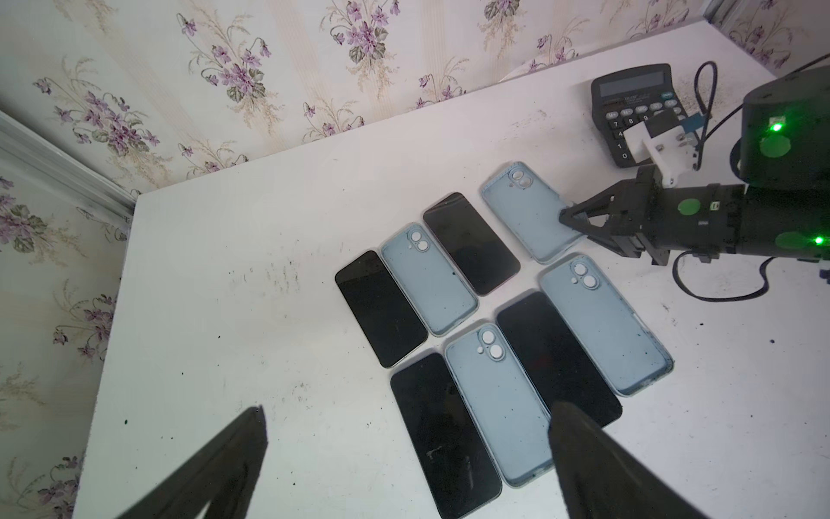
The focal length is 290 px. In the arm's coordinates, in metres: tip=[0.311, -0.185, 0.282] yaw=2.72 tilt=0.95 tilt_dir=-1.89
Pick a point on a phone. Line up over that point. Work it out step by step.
Phone: pixel (444, 436)
Spot straight below the gripper: (439, 419)
Gap right in the picture ~ 0.003 m
Gap up in the picture ~ -0.015 m
Picture right, in the arm's axes = (cos(yaw), sin(yaw)) = (cos(2.72), sin(2.72)) = (-0.912, 0.409)
Picture up, in the arm's axes = (-sin(yaw), cos(yaw)) = (-0.409, -0.912)
Move = gap right * picture right + gap up * picture up = 0.003 * (-0.912, 0.409) + (-0.015) * (-0.409, -0.912) = (0.003, 0.015) m
Goal = tip + move = (0.311, -0.185) + (0.003, 0.015) = (0.314, -0.170) m
Distance to move = sqrt(0.003**2 + 0.015**2) = 0.015 m
Lined up to begin with (within 0.02 m)? 0.015 < 0.02, so yes
